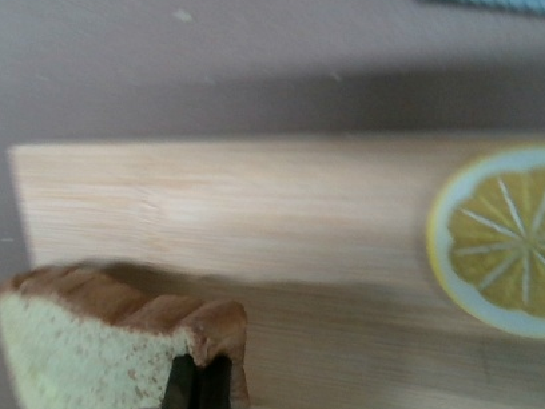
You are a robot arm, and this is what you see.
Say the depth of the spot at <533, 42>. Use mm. The camera is 153 mm from the spot at <533, 42>.
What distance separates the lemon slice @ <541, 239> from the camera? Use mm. Its depth is about 153 mm.
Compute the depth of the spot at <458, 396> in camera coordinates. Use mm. I'd estimate 181 mm.
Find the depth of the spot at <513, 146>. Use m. It's roughly 0.153 m from the lens.
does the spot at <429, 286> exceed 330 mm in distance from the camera No.
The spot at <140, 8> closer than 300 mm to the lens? Yes.
